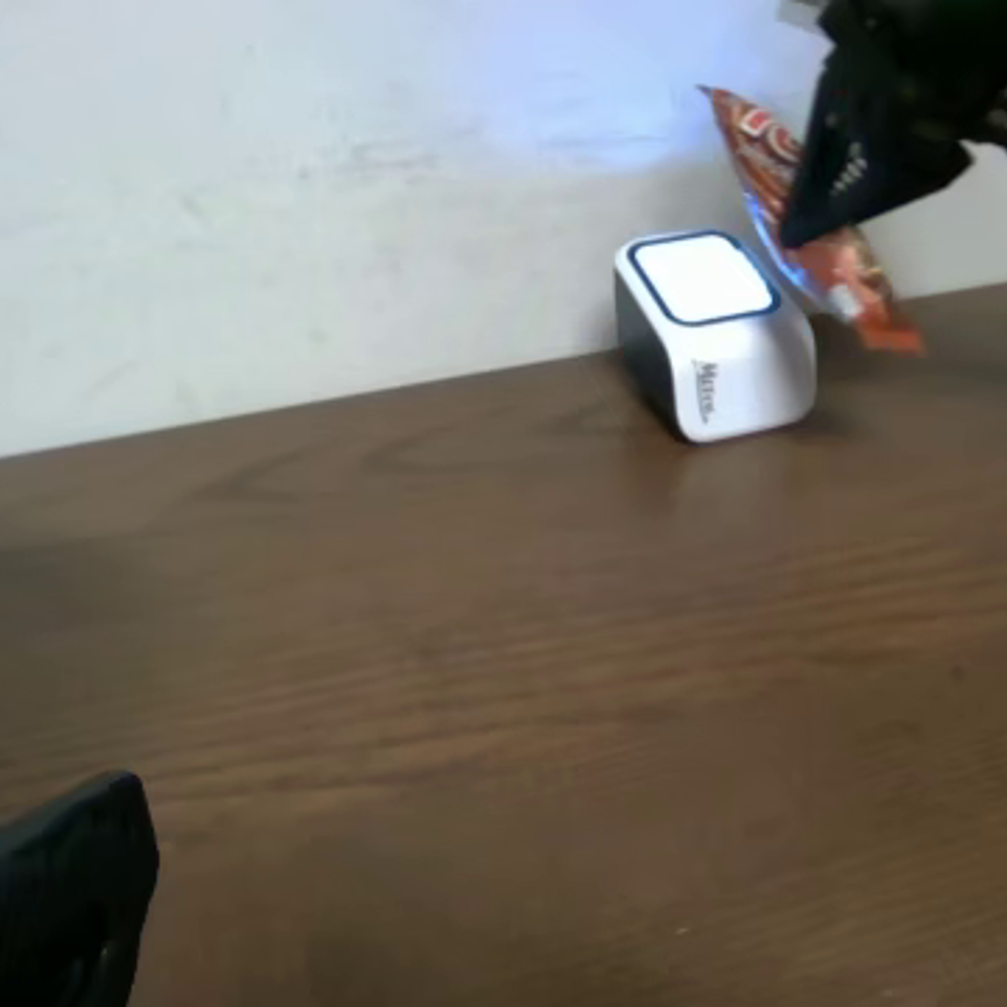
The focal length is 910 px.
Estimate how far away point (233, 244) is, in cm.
54.1
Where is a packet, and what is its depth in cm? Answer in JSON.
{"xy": [832, 267], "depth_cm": 44.6}
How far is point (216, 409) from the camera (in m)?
0.582
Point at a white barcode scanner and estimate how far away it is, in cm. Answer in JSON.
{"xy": [711, 334], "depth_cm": 49.5}
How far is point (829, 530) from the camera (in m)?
0.438
